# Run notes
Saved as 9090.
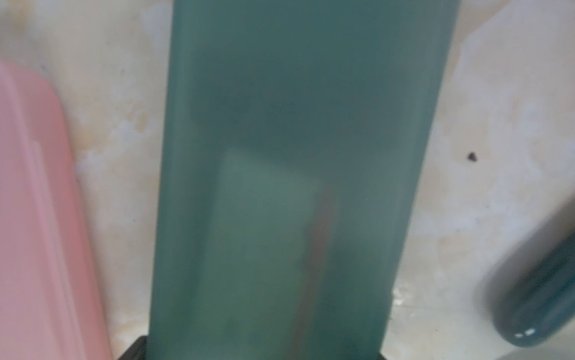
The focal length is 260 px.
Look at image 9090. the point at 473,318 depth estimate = 4.1 inches
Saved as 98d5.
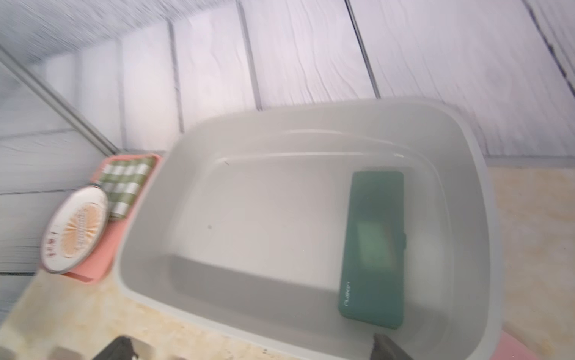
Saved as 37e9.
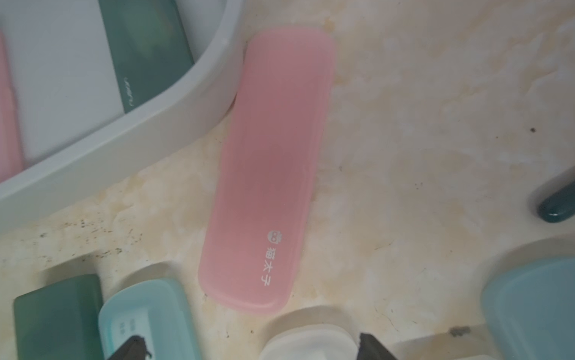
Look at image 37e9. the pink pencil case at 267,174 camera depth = 8.4 inches
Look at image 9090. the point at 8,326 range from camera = 3.7 inches
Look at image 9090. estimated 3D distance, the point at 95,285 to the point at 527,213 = 6.5 inches
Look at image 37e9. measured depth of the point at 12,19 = 9.9 inches
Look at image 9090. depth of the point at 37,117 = 3.4 inches
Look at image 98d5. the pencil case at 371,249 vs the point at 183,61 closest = the pencil case at 371,249
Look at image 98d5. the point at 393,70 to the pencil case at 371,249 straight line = 8.4 inches
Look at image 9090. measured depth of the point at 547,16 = 3.7 inches
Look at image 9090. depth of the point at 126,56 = 3.5 inches
